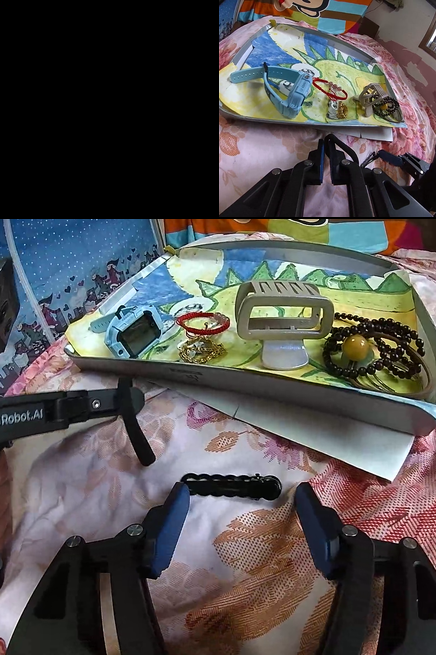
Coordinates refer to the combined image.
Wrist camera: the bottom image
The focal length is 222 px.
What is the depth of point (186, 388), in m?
0.153
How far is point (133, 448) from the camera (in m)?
0.136
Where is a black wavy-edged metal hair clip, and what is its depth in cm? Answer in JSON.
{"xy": [235, 484], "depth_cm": 11.9}
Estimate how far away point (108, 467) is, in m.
0.130
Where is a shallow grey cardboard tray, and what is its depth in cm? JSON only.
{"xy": [310, 398], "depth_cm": 11.6}
